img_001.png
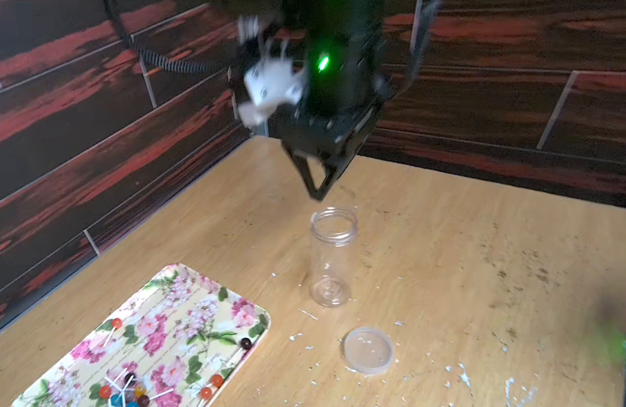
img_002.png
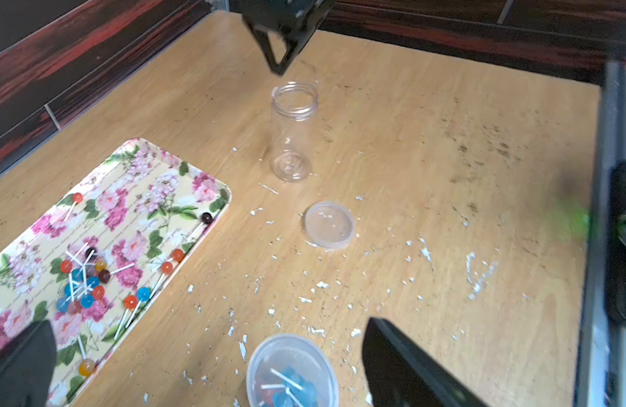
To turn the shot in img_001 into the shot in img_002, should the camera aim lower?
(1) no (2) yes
2

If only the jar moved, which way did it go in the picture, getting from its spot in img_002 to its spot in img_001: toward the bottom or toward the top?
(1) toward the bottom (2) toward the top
1

